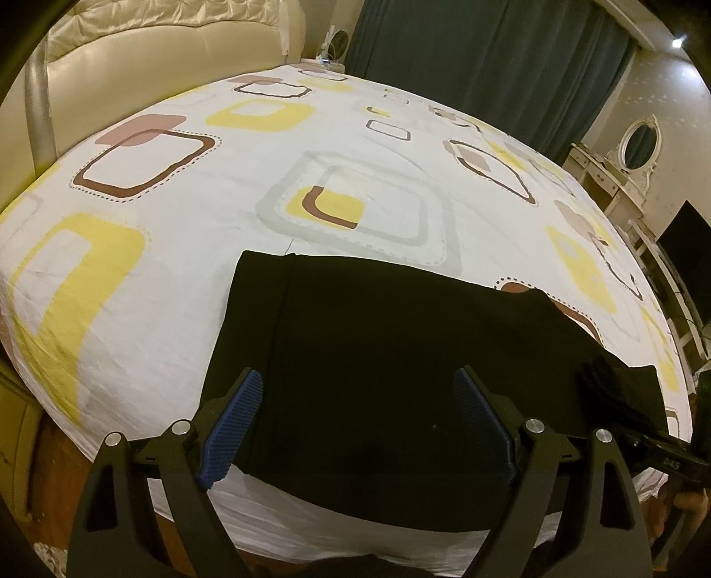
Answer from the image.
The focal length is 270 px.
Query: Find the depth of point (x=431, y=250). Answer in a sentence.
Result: From the lens, point (x=431, y=250) is about 31 centimeters away.
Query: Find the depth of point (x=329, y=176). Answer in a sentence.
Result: From the lens, point (x=329, y=176) is about 36 centimeters away.
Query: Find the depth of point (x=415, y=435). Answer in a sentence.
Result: From the lens, point (x=415, y=435) is about 16 centimeters away.
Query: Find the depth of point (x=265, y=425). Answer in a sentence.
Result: From the lens, point (x=265, y=425) is about 14 centimeters away.
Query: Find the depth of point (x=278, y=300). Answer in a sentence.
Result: From the lens, point (x=278, y=300) is about 19 centimeters away.
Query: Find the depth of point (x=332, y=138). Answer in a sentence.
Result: From the lens, point (x=332, y=138) is about 46 centimeters away.
